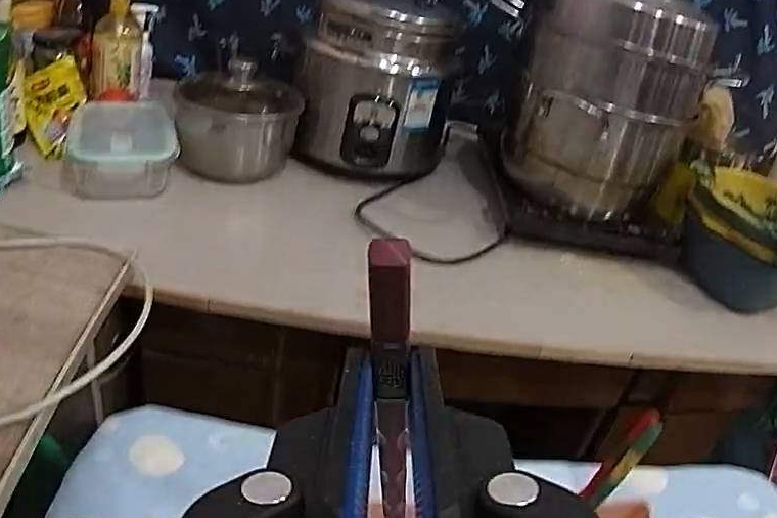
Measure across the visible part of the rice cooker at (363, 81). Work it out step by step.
Physical size ≈ 20.6 cm
Endpoints: (299, 68), (440, 97)
Size in the image = √((440 − 299)² + (97 − 68)²) = 144 px
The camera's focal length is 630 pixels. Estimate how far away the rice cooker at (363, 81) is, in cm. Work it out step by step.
Distance from the camera = focal length × physical size ÷ size in the image = 630 × 20.6 ÷ 144 = 90.1 cm
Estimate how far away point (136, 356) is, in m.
0.821
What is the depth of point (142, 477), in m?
0.448
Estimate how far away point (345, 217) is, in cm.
82.7
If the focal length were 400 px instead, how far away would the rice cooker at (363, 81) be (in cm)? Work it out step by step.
Distance from the camera = focal length × physical size ÷ size in the image = 400 × 20.6 ÷ 144 = 57.2 cm
